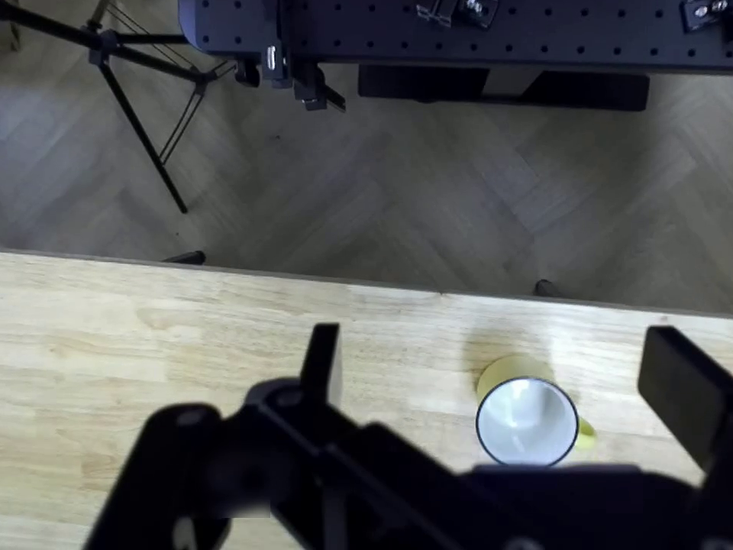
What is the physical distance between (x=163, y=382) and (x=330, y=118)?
79.2 cm

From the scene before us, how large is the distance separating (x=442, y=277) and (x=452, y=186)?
0.212 metres

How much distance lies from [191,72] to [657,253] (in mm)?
1084

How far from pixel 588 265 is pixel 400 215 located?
44.1cm

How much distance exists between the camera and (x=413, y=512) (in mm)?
79

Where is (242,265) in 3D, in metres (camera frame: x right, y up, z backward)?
(-0.299, 0.023, -1.368)

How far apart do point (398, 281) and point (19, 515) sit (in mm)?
835

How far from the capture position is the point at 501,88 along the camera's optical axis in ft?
3.808

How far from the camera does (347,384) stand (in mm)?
633

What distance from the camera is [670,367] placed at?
14.0cm

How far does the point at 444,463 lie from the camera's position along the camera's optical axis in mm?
634

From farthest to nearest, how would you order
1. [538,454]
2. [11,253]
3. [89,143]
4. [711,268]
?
[89,143]
[711,268]
[11,253]
[538,454]

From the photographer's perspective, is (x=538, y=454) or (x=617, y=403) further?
(x=617, y=403)

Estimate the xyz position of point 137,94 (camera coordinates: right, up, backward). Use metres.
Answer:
(-0.531, 0.421, -1.331)

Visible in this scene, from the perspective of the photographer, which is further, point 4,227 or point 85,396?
point 4,227

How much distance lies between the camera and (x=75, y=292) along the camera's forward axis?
0.661m

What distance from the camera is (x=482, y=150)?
1.242 metres

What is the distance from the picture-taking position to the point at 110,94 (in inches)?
52.80

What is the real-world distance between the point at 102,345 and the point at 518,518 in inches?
26.82

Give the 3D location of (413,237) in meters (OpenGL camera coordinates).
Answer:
(0.110, 0.086, -1.296)

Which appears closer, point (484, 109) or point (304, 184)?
point (484, 109)

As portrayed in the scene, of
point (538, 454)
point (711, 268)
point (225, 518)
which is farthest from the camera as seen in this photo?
point (711, 268)

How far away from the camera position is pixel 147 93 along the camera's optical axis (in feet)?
4.352
